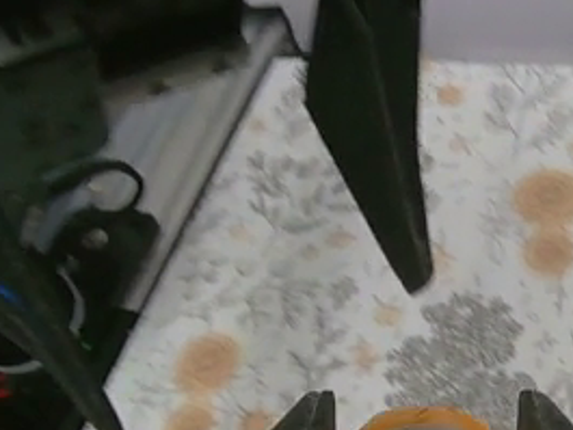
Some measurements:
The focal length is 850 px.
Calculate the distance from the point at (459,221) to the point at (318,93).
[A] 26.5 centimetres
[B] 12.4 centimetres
A
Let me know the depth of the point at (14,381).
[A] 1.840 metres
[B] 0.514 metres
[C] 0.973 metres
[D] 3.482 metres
B
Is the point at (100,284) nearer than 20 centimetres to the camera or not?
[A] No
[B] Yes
A
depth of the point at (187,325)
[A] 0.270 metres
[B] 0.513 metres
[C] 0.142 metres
B
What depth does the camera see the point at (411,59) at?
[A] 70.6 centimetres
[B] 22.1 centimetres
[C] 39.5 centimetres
B
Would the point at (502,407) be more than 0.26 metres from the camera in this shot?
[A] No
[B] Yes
B
